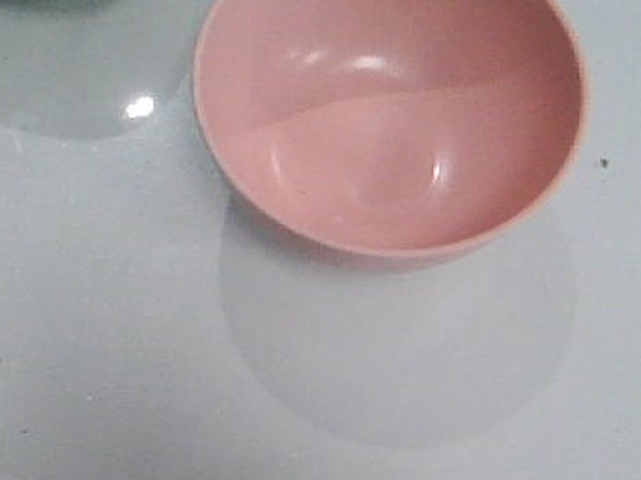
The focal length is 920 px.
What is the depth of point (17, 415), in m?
0.33
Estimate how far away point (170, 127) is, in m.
0.38
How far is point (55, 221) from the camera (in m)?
0.36
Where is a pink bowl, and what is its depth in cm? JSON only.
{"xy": [391, 77], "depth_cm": 36.3}
